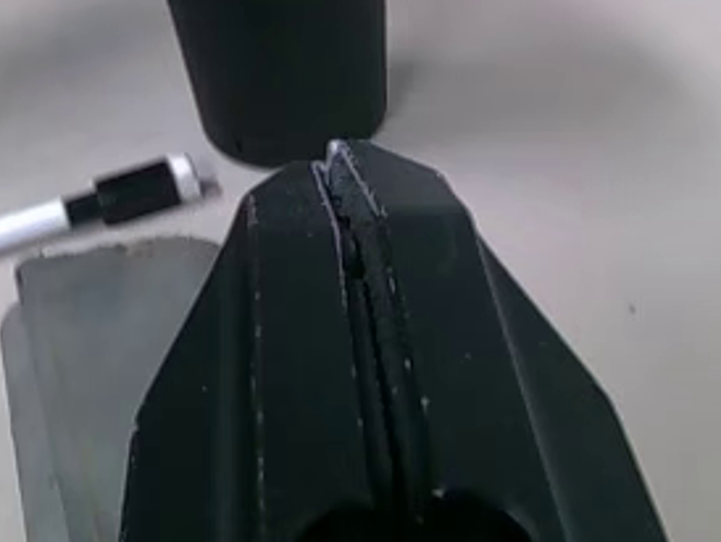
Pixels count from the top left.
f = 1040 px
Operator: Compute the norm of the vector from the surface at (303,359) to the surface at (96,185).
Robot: 24.7 centimetres
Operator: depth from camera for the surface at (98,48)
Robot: 37.6 centimetres
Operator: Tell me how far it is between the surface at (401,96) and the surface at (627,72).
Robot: 7.1 centimetres
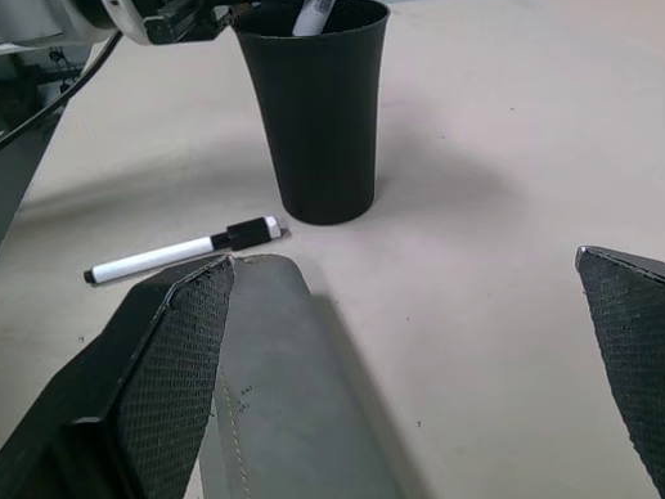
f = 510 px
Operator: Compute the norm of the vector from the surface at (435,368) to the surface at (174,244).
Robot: 17.6 centimetres
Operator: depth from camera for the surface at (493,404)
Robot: 20.5 centimetres
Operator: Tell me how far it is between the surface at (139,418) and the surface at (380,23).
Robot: 23.0 centimetres
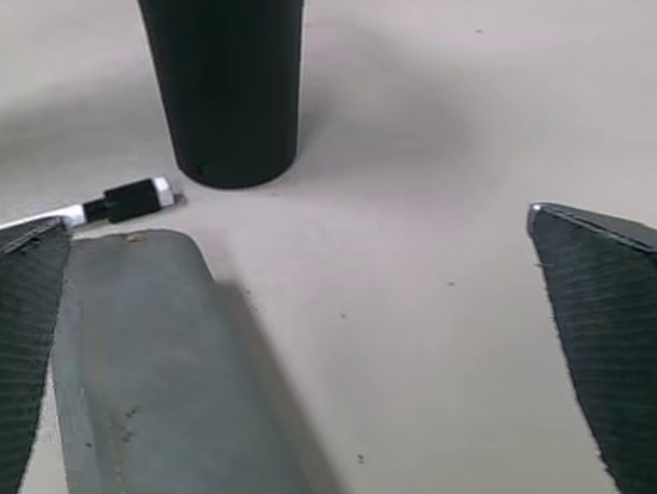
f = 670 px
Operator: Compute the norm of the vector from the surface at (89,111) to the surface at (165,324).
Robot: 19.9 centimetres
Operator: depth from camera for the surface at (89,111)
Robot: 35.8 centimetres
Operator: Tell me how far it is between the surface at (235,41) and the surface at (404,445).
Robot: 15.6 centimetres
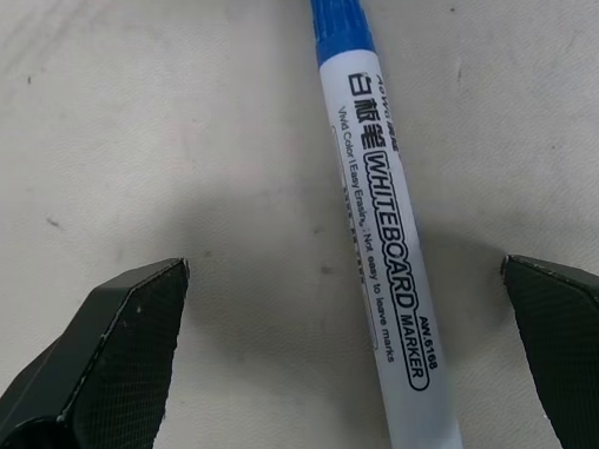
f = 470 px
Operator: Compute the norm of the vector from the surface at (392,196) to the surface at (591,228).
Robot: 4.8 centimetres
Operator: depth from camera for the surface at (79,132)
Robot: 12.0 centimetres
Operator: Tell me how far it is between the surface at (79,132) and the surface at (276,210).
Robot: 5.6 centimetres
